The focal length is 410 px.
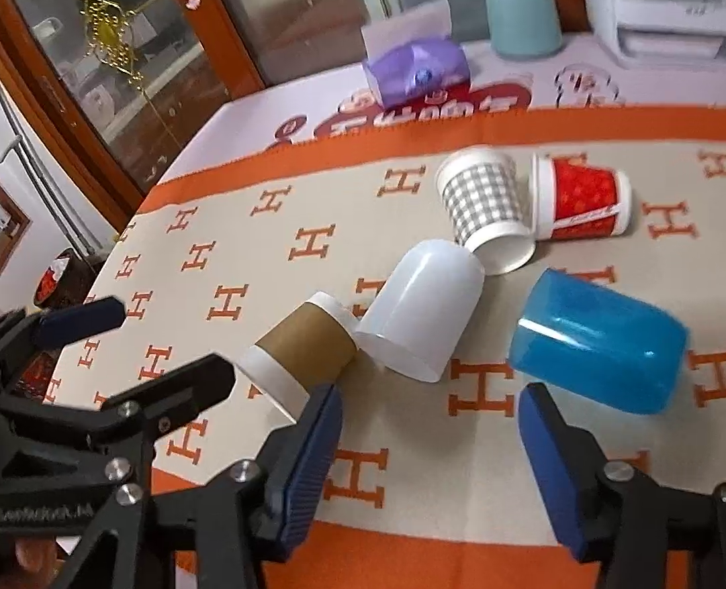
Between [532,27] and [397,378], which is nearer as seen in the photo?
[397,378]

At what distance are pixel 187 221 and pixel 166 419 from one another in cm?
50.6

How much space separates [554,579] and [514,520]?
4.8 centimetres

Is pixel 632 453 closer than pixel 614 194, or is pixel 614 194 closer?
pixel 632 453

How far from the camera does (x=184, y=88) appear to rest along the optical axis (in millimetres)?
984

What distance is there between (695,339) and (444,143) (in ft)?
1.105

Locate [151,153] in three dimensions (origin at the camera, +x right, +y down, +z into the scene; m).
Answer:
(-0.827, -0.520, 1.356)

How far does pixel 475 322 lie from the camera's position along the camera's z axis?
0.988 feet

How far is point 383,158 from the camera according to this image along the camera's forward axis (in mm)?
466

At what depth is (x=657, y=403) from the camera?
0.184 m

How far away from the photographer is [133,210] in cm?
127.5

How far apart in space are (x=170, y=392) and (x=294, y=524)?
0.231 ft

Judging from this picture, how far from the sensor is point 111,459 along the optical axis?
0.090m

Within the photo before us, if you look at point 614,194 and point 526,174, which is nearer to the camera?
point 614,194

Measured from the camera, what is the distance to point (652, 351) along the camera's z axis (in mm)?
185

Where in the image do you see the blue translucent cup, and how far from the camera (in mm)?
(597, 353), 202 mm

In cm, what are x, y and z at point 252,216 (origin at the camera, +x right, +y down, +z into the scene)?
(-14.0, -9.6, 49.6)

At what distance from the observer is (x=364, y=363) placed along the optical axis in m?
0.318
